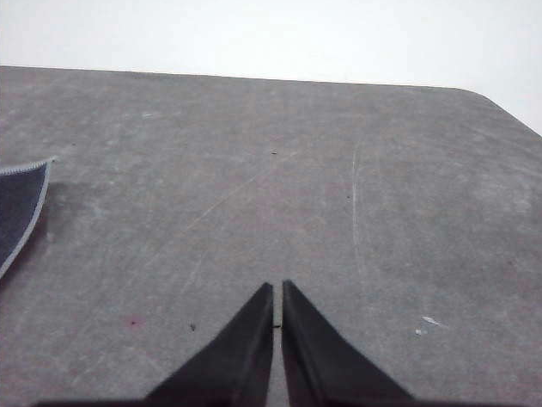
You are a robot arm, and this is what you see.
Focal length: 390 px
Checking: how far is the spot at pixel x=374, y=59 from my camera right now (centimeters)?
About 67.7 centimeters.
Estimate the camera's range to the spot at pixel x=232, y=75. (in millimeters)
About 686 millimeters.
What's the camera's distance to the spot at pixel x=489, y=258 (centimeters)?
About 31.9 centimeters.
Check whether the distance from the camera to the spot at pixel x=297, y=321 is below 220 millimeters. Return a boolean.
True
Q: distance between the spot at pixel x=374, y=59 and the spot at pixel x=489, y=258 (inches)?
About 18.3 inches.
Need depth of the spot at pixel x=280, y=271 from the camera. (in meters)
About 0.293 meters.
